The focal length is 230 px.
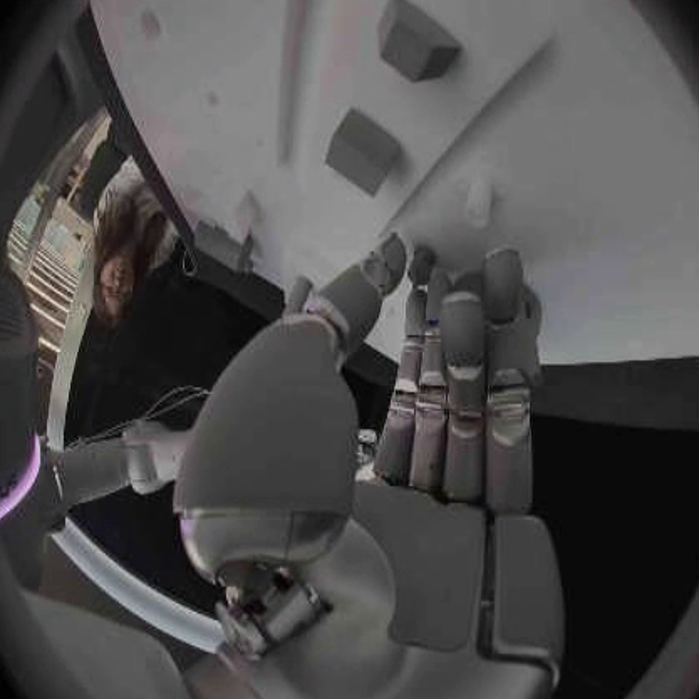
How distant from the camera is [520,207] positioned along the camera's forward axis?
2.83 inches

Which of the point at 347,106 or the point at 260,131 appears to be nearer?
the point at 347,106

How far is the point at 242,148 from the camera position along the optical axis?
0.11 meters

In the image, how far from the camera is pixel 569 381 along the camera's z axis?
0.15 meters

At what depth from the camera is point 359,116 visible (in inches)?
2.63

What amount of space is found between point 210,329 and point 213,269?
24.6cm

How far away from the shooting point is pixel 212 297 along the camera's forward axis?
0.66 meters

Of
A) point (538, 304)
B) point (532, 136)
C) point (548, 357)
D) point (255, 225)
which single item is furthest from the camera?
point (255, 225)

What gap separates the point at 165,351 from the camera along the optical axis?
1.973 ft

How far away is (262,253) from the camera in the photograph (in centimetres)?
24.2

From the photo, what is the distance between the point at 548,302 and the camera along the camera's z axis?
10.2 cm

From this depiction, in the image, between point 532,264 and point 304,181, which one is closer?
point 532,264

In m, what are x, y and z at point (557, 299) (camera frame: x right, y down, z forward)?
(0.117, -0.024, 0.095)

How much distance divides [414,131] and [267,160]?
0.299ft

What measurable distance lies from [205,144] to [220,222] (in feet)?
0.29

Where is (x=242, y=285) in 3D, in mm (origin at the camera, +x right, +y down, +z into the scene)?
(-220, -104, 436)

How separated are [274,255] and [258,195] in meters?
0.08

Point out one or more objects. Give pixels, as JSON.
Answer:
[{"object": "board", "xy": [595, 170]}]
